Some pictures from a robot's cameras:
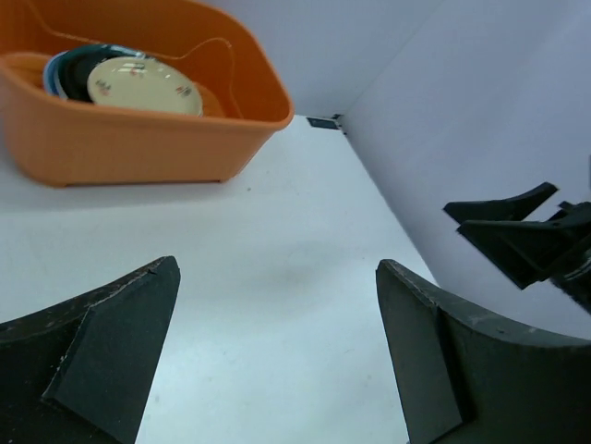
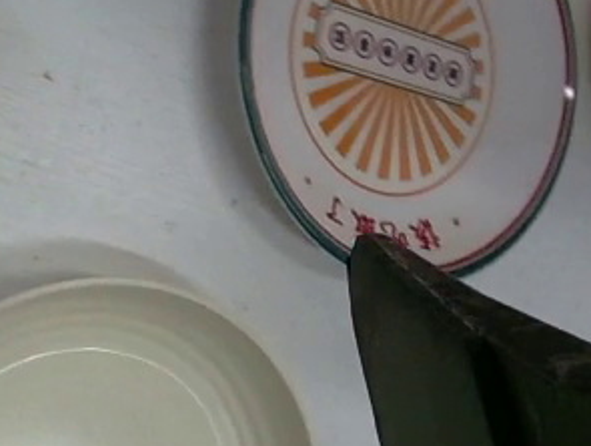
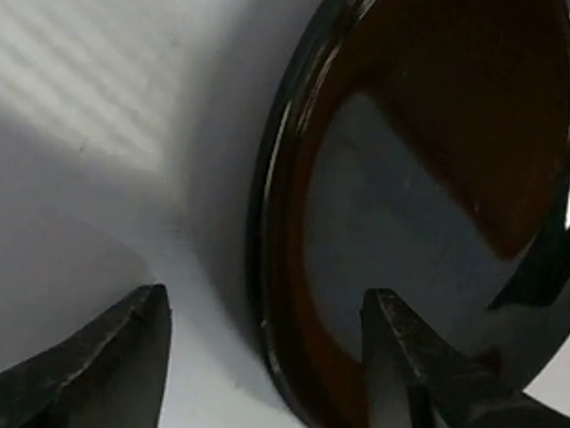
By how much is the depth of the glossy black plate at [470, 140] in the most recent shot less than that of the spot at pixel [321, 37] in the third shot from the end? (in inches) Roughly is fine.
22 inches
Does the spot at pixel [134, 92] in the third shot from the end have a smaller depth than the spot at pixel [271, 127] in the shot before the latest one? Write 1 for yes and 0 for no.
0
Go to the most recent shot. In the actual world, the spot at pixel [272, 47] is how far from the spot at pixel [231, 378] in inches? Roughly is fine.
3 inches
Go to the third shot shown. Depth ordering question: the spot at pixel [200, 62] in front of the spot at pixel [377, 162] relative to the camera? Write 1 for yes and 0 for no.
1
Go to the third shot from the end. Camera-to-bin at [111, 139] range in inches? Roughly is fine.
16 inches
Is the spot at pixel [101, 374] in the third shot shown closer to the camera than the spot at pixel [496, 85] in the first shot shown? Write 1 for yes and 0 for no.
1
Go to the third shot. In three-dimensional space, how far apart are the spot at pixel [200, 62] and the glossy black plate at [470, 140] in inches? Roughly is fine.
3 inches
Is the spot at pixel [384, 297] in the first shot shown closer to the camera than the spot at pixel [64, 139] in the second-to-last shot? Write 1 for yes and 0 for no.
1
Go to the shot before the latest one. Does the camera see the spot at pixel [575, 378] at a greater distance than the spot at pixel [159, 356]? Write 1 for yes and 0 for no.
0
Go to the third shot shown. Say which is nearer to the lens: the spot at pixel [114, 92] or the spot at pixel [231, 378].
the spot at pixel [114, 92]
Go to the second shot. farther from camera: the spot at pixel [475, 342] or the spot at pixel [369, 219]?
the spot at pixel [369, 219]
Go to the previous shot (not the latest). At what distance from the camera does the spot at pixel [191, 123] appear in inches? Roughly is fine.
12 inches
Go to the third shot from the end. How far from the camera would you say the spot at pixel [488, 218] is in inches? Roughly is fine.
17 inches
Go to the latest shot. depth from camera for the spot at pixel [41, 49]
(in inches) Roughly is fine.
5 inches
